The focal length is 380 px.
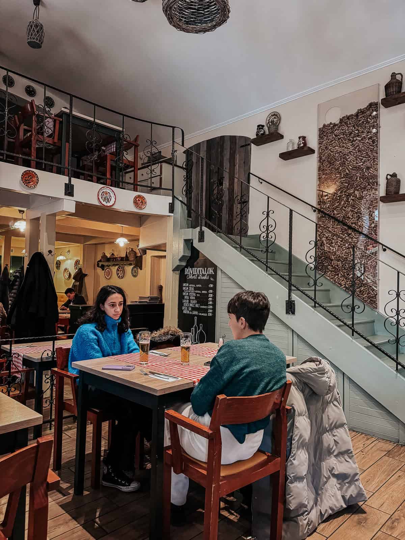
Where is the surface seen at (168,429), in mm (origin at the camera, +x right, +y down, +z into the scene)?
(-183, 861, 2029)

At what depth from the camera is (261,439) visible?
6.23 ft

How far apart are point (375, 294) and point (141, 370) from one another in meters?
3.53

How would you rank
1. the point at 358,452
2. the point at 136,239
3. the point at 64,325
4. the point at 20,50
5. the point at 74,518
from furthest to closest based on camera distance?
the point at 136,239 > the point at 64,325 > the point at 20,50 > the point at 358,452 > the point at 74,518

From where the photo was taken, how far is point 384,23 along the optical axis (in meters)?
4.39

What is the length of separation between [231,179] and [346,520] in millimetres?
5305

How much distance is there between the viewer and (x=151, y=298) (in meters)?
6.89

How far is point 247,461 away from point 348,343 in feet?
7.04

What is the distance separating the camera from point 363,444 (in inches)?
130

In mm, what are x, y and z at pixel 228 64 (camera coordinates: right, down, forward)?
(395, -3065, 5602)

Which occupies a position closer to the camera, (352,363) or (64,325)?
(352,363)

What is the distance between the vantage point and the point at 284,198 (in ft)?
18.8

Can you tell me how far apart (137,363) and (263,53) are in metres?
4.74

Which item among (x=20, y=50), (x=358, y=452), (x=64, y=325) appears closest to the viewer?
(x=358, y=452)

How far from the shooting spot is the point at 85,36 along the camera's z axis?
5.57m

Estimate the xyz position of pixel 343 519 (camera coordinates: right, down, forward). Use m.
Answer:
(0.83, 1.48, 2.22)

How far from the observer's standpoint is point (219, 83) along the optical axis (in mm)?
5996

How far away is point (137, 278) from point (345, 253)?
6326 mm

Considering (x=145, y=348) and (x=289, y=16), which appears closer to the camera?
(x=145, y=348)

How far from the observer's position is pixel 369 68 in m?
4.88

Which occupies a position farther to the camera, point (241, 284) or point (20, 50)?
point (20, 50)

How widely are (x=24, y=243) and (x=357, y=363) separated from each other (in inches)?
423

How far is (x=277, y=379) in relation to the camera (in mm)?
1841
